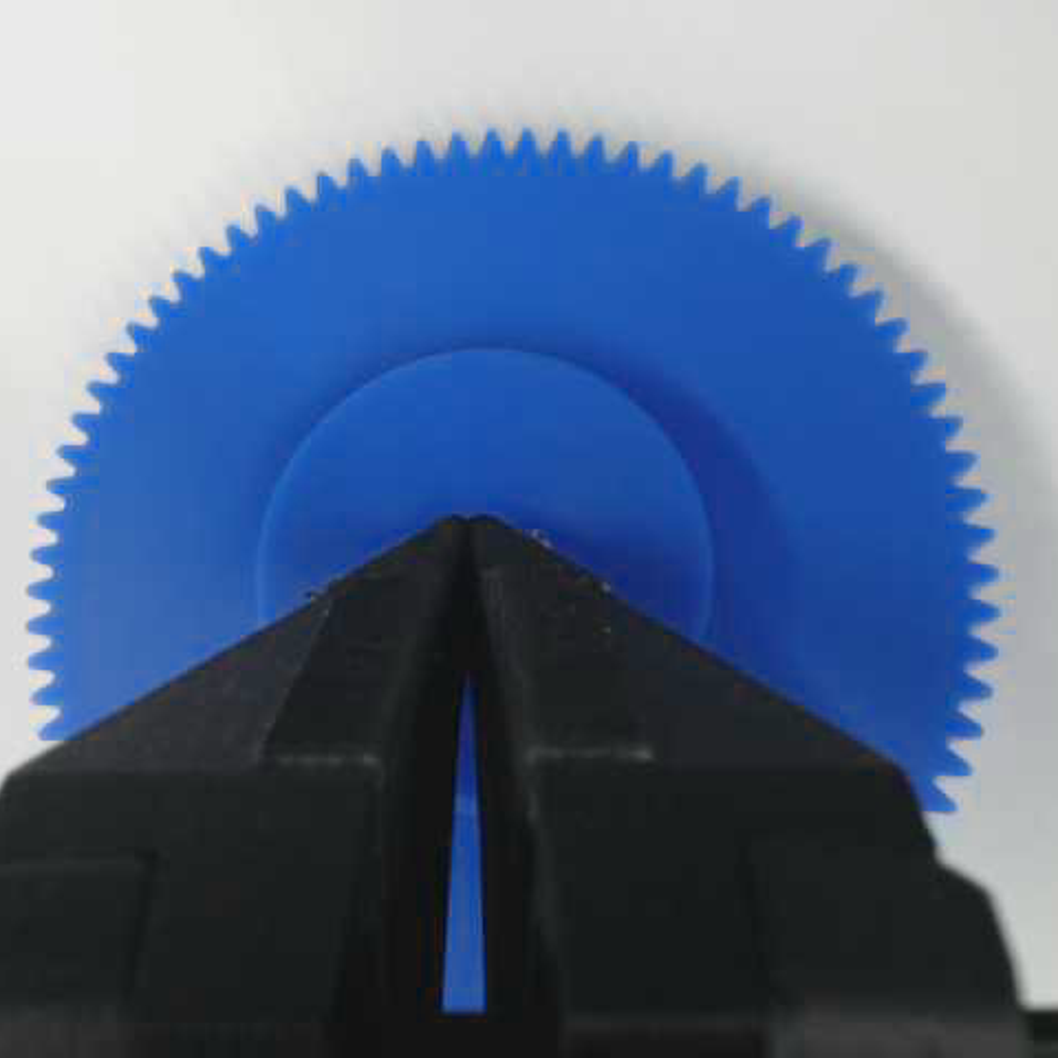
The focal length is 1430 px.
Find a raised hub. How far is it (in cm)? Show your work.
Pixel: (483, 490)
Edge pixels: (282, 479), (704, 498)
Size in the image = √((704 - 282)² + (498 - 479)²) = 422 px
Actual size ≈ 5.0 cm
Depth = focal length × actual size / size in the image = 1430 × 5.0 / 422 = 16.9 cm
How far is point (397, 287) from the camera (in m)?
0.175
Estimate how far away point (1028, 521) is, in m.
0.172
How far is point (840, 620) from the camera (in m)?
0.169
